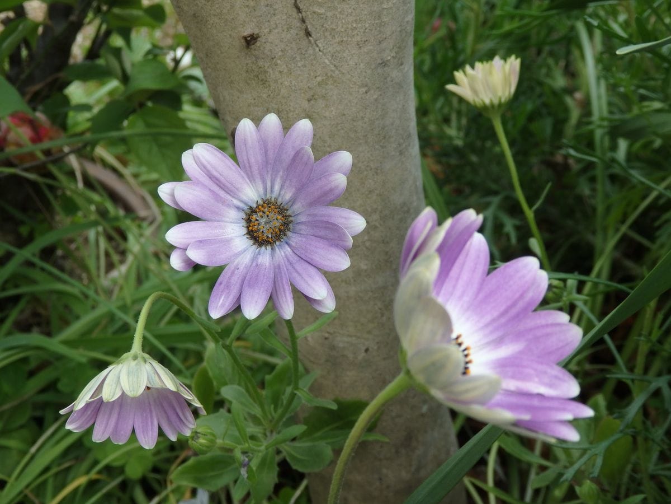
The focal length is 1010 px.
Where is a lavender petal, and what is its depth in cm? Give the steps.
Location: (251, 154)
Edges: (242, 119), (261, 194)
Apparent size = √((261 - 242)² + (194 - 119)²) = 77 px
Physical size ≈ 2.3 cm
Depth = focal length · physical size / apparent size = 1010 · 2.3 / 77 = 30.2 cm
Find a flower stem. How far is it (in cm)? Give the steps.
Location: (519, 187)
Edges: (494, 115), (547, 269)
Apparent size = √((547 - 494)² + (269 - 115)²) = 163 px
Physical size ≈ 6.1 cm
Depth = focal length · physical size / apparent size = 1010 · 6.1 / 163 = 37.8 cm
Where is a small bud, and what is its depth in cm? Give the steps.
Location: (487, 84)
Edges: (452, 92), (519, 74)
Apparent size = √((519 - 452)² + (92 - 74)²) = 69 px
Physical size ≈ 2.6 cm
Depth = focal length · physical size / apparent size = 1010 · 2.6 / 69 = 38.1 cm
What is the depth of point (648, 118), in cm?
42.8
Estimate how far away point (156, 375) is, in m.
0.292
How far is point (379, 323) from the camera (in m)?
0.374
